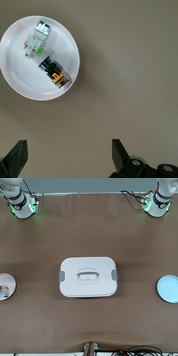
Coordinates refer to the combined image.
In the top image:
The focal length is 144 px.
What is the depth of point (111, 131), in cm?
36.4
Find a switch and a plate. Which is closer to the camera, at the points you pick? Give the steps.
Switch: at (54, 72), depth ≈ 30.1 cm
Plate: at (25, 79), depth ≈ 34.7 cm
Comparison: 30.1 < 34.7
Closer: switch
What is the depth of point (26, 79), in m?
0.347
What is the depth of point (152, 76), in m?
0.321
